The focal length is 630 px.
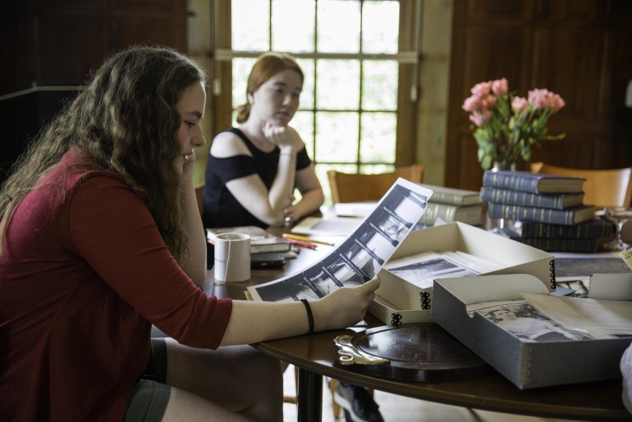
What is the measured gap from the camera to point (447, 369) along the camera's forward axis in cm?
86

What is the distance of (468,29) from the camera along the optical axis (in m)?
3.98

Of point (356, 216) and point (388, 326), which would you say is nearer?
point (388, 326)

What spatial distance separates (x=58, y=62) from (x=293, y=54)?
1469 mm

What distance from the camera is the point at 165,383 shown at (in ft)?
4.33

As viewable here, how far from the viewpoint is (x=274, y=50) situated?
4164 mm

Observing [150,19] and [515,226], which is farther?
[150,19]

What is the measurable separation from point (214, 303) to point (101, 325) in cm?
20

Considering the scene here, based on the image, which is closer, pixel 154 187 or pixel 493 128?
pixel 154 187

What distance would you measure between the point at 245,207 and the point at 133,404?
1.15m

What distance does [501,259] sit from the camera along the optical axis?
124cm

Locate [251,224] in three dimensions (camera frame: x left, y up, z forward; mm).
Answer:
(221, -46, 2164)

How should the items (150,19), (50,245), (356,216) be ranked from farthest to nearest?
(150,19) > (356,216) > (50,245)

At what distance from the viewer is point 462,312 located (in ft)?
3.05

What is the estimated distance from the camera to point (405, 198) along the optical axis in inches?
47.1

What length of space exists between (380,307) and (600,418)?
42 centimetres

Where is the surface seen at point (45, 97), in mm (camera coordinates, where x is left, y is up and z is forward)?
(1133, 476, 2627)

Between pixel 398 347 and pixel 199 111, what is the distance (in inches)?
22.7

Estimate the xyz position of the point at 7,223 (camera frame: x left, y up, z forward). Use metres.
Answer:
(0.52, -0.02, 1.06)

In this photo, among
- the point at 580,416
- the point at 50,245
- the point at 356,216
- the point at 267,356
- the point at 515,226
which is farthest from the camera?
the point at 356,216

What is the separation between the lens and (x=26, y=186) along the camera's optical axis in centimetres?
110

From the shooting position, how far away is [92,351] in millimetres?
1059

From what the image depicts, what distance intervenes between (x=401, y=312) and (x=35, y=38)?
3582 mm
